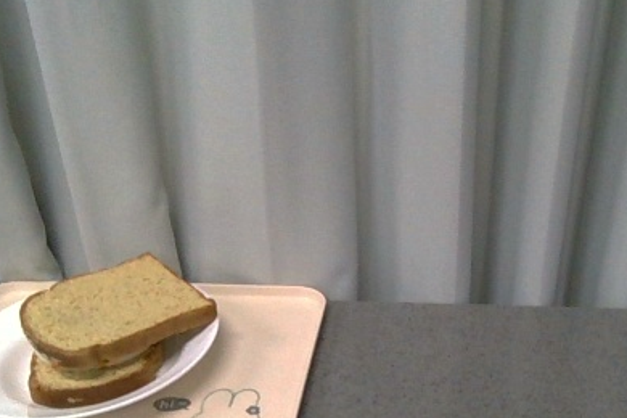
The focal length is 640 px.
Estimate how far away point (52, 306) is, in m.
0.537
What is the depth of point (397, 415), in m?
0.536
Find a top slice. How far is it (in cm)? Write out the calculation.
Pixel: (94, 320)
Endpoints: (29, 342), (193, 287)
Size in the image = sqrt((193 - 29)^2 + (342 - 287)^2) = 173 px
Actual size ≈ 13.9 cm
Distance from the camera = focal length * actual size / size in the image = 640 * 13.9 / 173 = 51.4 cm
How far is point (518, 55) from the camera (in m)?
0.591
